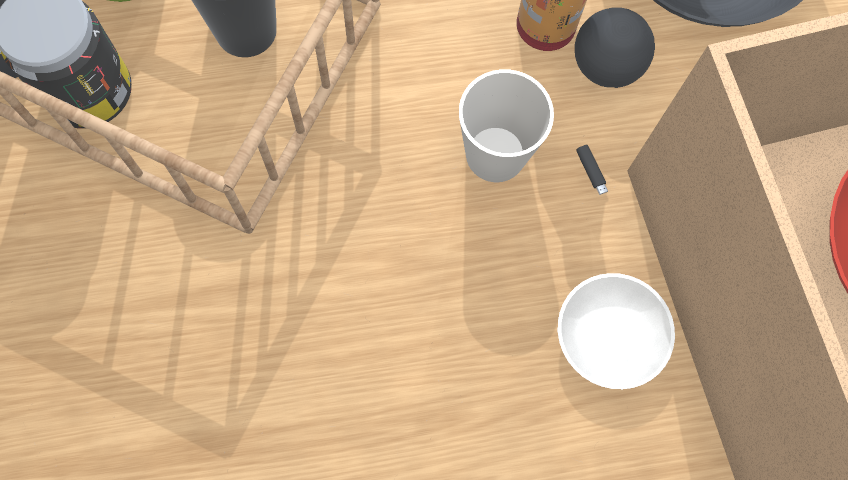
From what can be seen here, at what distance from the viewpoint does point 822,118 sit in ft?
2.536

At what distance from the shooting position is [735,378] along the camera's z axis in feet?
2.212

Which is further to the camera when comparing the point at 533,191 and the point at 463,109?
the point at 533,191

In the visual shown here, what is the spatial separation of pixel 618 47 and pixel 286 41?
28.7 cm

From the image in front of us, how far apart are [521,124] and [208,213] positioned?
26.8 centimetres

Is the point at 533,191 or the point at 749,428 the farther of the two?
the point at 533,191

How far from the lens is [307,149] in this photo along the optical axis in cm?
79.6

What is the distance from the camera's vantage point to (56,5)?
701mm

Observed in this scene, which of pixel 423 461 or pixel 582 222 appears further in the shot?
pixel 582 222

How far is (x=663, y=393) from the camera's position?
2.438 feet

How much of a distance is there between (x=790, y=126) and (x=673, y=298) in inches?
6.78

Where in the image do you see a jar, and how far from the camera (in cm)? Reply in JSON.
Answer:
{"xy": [65, 55], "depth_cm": 69.0}

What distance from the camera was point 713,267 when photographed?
66.4 centimetres

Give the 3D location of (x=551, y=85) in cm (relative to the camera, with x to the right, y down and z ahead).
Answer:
(11.1, -13.5, 81.8)

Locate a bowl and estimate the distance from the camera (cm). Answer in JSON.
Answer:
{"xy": [616, 331], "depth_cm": 75.2}

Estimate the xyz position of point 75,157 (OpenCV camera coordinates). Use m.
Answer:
(-0.293, -0.069, 0.789)

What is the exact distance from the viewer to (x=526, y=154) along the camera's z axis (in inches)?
28.01

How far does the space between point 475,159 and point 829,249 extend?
30.5 cm

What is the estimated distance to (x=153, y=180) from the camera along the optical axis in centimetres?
77.2
